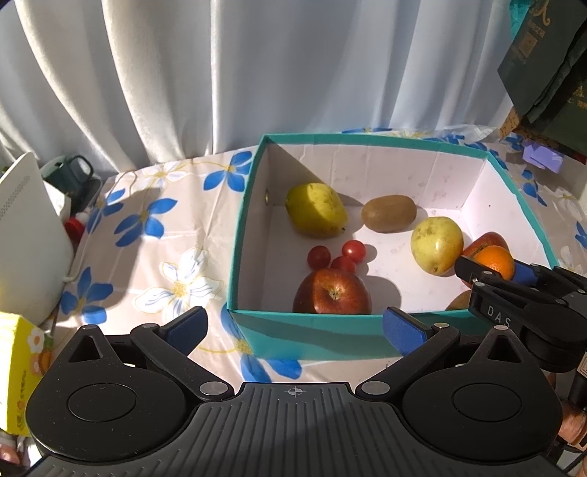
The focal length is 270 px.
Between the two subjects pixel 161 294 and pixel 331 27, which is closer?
pixel 161 294

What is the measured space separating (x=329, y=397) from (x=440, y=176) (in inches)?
13.24

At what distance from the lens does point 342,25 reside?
0.328 metres

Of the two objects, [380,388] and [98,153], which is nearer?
[380,388]

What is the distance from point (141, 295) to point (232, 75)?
328 mm

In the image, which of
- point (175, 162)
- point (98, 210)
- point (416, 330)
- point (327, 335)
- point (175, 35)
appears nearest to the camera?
point (416, 330)

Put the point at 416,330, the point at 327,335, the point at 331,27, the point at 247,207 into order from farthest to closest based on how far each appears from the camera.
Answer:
the point at 331,27 > the point at 247,207 > the point at 327,335 > the point at 416,330

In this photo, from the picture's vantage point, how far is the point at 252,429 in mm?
47

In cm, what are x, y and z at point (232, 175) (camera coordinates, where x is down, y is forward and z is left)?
(-10.5, 41.4, 9.6)

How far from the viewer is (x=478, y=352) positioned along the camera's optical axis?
0.068m

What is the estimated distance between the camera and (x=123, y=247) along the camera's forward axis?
33.1cm

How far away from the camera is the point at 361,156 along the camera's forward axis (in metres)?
0.301

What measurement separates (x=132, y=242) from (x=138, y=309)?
10.8cm

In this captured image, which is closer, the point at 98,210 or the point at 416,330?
the point at 416,330

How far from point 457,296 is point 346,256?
0.427 ft

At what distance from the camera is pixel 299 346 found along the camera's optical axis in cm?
20.2

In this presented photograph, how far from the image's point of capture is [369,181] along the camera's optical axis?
0.328 metres

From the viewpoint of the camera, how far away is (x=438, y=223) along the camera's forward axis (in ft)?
0.875

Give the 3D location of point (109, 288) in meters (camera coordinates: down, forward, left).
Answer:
(0.059, 0.290, 0.236)

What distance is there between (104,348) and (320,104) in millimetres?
483

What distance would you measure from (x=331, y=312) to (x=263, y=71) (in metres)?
0.358

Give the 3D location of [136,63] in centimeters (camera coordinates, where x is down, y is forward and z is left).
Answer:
(-25.3, 27.9, 22.3)

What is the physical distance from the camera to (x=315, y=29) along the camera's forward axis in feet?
1.073
